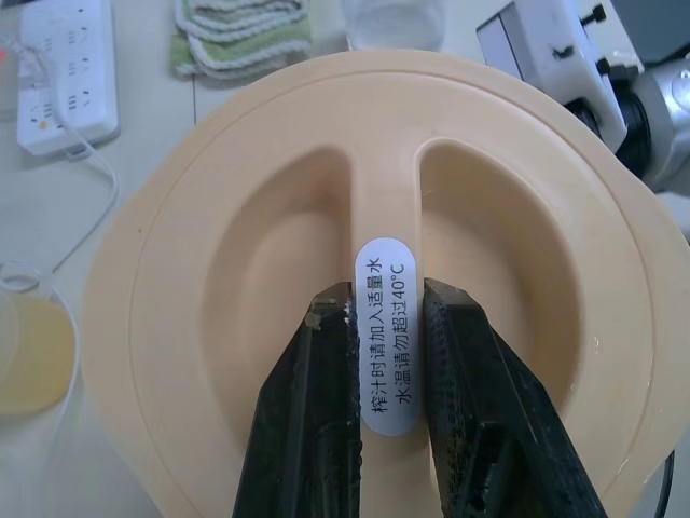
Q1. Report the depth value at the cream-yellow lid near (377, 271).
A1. 9.4 centimetres

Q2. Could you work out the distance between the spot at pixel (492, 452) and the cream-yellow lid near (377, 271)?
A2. 4.4 centimetres

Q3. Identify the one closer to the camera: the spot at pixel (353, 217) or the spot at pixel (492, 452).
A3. the spot at pixel (492, 452)

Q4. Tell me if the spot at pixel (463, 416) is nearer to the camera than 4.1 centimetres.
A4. no

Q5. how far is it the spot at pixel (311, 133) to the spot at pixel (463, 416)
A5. 7.6 centimetres

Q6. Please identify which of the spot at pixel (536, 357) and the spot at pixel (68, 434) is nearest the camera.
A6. the spot at pixel (536, 357)

